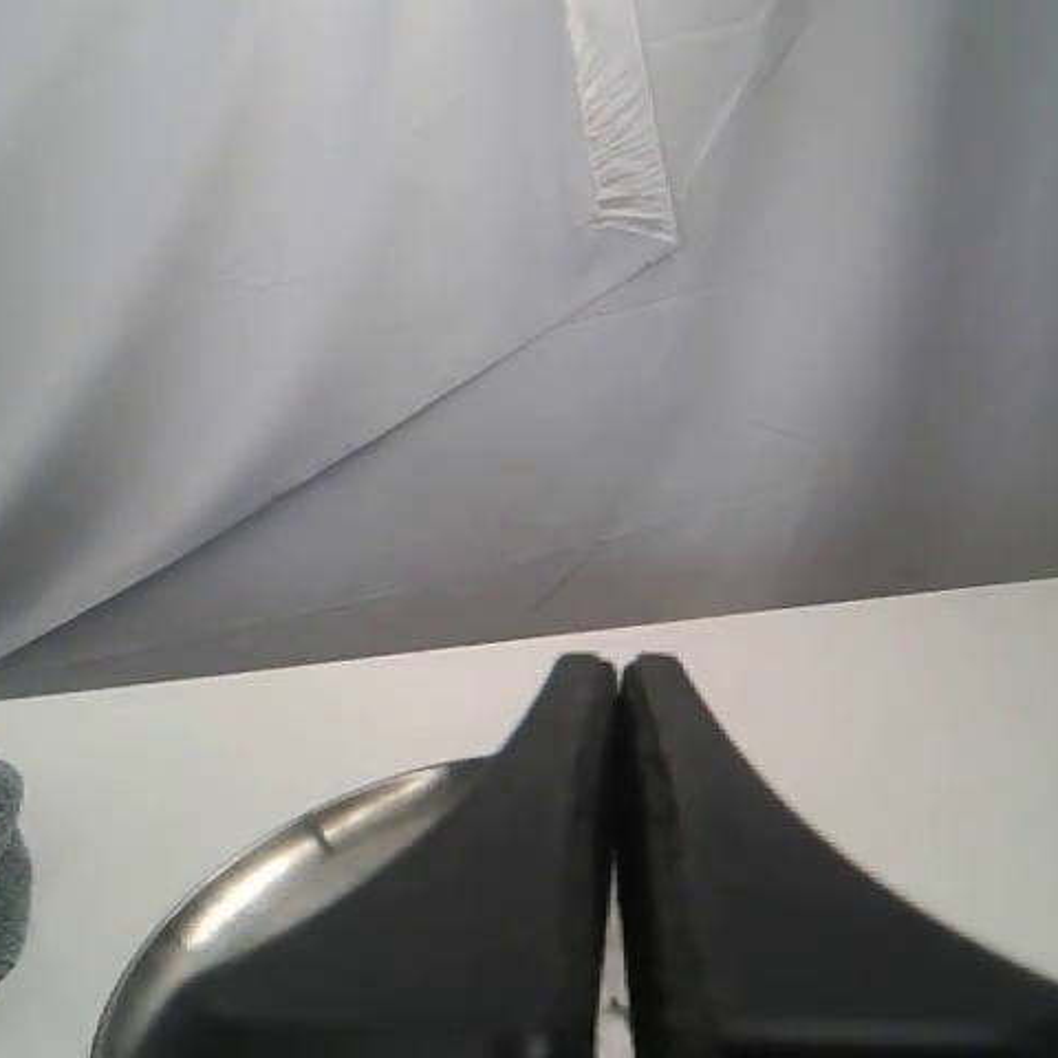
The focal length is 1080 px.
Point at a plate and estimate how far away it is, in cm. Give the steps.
Pixel: (274, 880)
Opposite edges: (101, 1015), (447, 763)
Span in pixels = sqrt((447 - 101)^2 + (1015 - 763)^2) = 428 px
True span: about 18.3 cm
Depth = focal length * true span / span in pixels = 1080 * 18.3 / 428 = 46.2 cm
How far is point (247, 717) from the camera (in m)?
0.676
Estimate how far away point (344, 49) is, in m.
1.042
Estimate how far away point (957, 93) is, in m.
1.059
